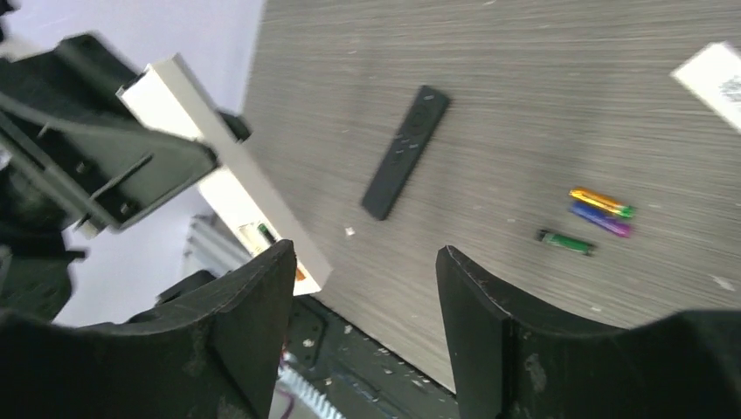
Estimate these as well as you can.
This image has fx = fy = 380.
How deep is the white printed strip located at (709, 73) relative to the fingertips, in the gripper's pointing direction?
150 millimetres.
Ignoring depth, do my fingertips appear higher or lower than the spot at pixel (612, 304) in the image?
Higher.
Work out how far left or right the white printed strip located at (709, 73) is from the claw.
Right 229 millimetres.
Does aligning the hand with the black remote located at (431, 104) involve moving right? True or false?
True.
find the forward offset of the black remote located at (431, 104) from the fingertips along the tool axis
246 millimetres.
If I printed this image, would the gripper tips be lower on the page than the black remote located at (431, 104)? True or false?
True.
